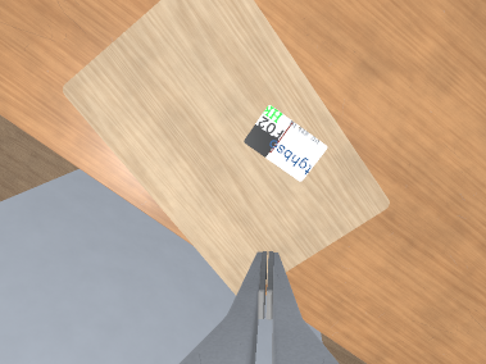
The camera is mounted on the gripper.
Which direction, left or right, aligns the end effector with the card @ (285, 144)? right
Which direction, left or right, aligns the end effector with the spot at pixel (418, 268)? right
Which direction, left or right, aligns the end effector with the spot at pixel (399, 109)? right
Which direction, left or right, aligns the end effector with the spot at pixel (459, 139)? right
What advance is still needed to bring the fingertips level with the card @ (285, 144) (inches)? 10.4
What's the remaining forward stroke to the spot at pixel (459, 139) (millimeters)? 266
